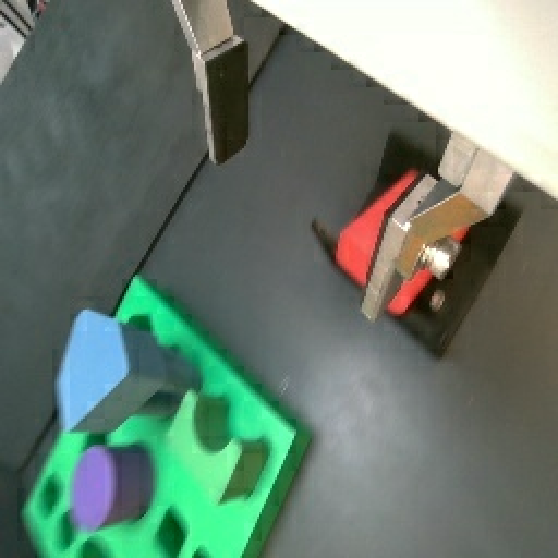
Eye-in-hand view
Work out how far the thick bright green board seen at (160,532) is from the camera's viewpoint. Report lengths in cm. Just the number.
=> 31.0
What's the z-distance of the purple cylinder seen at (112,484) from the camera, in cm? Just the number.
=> 27.6
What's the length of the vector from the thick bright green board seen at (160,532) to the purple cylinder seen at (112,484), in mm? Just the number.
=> 65
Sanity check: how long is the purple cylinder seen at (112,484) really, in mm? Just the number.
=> 64
